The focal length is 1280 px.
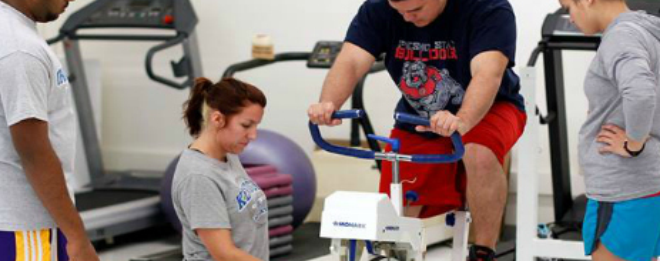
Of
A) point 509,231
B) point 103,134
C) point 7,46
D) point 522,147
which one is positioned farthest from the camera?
point 103,134

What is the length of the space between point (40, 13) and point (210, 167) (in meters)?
0.57

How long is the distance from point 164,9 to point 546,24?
2513 millimetres

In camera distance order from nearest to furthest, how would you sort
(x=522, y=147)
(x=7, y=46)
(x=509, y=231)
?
(x=7, y=46) → (x=522, y=147) → (x=509, y=231)

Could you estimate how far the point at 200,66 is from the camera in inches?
311

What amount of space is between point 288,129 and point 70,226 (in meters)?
5.02

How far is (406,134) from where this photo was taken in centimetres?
423

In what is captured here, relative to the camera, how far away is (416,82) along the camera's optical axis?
13.6ft

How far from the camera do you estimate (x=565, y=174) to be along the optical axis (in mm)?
6864

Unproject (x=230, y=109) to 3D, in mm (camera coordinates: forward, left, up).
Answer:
(3281, 255, 55)

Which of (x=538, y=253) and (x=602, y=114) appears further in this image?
(x=538, y=253)

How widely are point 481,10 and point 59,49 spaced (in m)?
5.54

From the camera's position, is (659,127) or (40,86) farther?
(659,127)

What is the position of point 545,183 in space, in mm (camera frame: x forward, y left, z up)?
(7501, -1258, -308)

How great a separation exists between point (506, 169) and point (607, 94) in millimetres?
3450

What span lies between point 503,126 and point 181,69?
3.87 m

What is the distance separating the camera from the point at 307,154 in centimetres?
768

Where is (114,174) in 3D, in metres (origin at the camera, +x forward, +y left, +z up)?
(8.30, 1.39, -0.29)

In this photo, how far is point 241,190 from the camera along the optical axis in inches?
130

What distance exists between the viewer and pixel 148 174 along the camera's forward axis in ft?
27.0

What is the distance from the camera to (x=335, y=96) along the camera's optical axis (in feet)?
13.6

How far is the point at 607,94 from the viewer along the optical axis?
3649 mm

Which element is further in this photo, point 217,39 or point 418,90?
point 217,39
